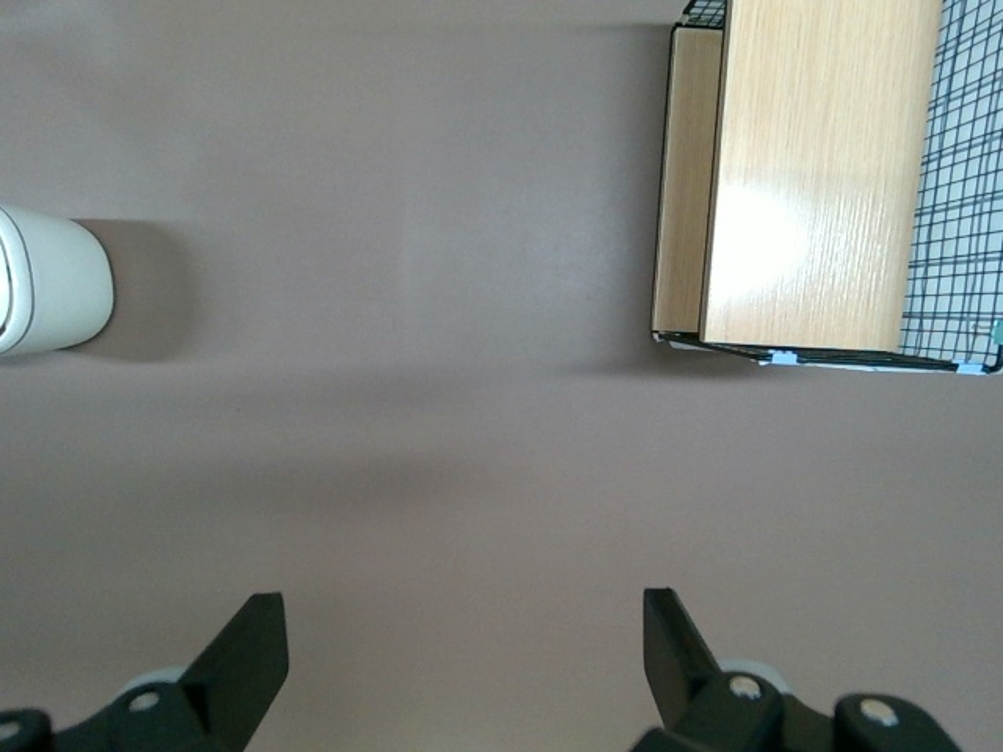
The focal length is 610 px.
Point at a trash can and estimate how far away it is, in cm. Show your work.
Location: (57, 296)
Opposite edges: (57, 218), (57, 348)
Span in the image = 348 - 218 = 130 px
Actual span: about 11.5 cm
Distance = focal length * actual span / span in the image = 610 * 11.5 / 130 = 54.0 cm
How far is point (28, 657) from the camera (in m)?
0.636
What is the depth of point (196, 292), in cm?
59.7
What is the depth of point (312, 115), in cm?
57.9
